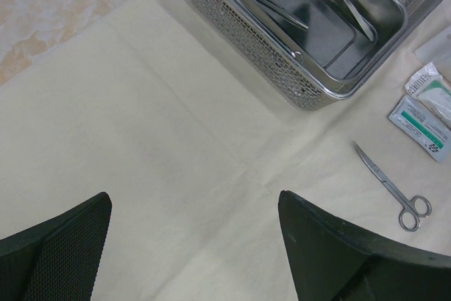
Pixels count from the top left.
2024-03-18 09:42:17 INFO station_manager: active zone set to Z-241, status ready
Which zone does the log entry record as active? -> The log entry records the active zone as Z-241.
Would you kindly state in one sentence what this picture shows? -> The picture shows a gripper's view of a cream cloth on which a metal basket of instruments, a pair of scissors and some small packets have been placed.
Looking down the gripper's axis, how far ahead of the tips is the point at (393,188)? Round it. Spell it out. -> Thirteen centimetres.
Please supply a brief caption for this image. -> Metal instruments and packets on cream cloth
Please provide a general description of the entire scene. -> A cream-coloured cloth covers most of the surface, with a patterned, warm-toned area visible at the upper left. A perforated metal basket containing a metal tray and instruments stands at the top, while a pair of scissors and several small packets lie towards the right. Two dark gripper fingers extend into view from the bottom.
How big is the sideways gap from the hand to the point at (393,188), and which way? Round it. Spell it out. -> Twenty-six centimetres to the right.
